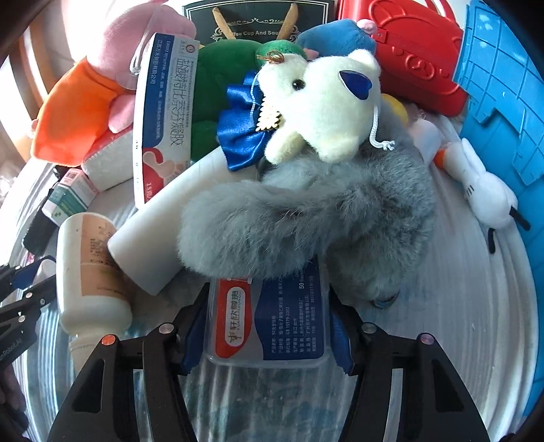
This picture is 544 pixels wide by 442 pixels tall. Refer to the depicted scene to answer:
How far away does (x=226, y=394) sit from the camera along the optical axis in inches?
3.66

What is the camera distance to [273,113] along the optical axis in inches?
3.81

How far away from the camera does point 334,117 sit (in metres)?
0.07

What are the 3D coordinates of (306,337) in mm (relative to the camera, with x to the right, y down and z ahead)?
(16, 45, 82)

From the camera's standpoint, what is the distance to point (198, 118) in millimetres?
137

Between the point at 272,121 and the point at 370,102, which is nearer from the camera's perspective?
the point at 370,102

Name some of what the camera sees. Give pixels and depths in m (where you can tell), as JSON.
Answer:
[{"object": "clear flat box", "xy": [269, 323]}, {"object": "red case", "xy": [408, 51]}, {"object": "cream bear", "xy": [320, 102], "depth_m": 0.068}, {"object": "white duck toy", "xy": [483, 184]}, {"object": "grey furry toy", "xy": [306, 218], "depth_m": 0.070}]

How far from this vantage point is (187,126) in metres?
0.13

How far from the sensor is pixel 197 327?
80 mm

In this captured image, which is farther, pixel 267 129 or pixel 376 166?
pixel 267 129

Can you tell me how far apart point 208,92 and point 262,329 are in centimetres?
15.8

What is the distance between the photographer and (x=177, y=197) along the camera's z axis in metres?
0.11

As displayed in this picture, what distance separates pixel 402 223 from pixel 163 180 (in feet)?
0.47

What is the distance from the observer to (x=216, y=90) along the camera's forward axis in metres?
0.13

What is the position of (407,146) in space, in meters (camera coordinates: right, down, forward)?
(0.067, -0.042, 0.079)

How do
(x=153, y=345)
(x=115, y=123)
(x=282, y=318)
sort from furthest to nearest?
1. (x=115, y=123)
2. (x=282, y=318)
3. (x=153, y=345)

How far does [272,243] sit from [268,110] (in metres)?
0.08

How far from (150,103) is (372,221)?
0.14 m
